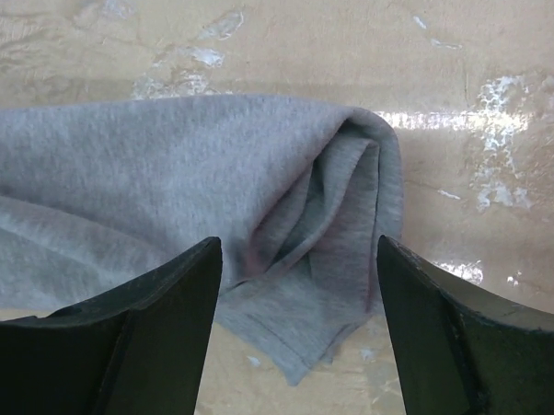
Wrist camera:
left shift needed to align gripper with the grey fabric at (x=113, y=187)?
yes

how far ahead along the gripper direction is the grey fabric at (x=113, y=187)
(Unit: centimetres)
~4.5 centimetres

